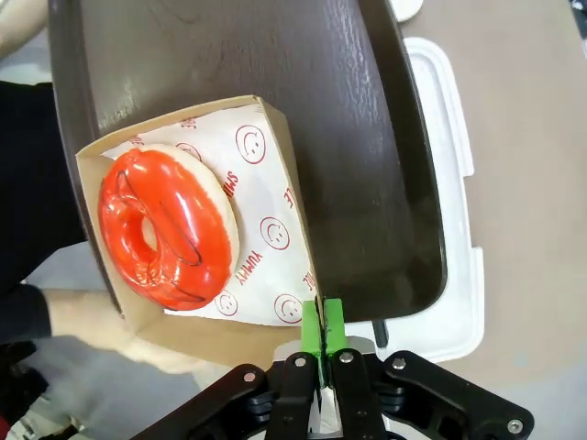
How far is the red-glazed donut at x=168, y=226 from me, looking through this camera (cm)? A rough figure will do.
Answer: Approximately 15 centimetres
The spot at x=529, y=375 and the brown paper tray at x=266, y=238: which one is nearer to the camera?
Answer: The brown paper tray at x=266, y=238
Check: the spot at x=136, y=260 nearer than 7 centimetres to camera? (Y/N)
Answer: N
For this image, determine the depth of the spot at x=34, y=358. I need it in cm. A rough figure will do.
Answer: Approximately 256 centimetres
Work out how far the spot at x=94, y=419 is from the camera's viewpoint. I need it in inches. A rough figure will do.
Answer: Approximately 101 inches
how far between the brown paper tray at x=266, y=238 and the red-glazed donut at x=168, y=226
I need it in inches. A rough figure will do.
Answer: Approximately 2 inches
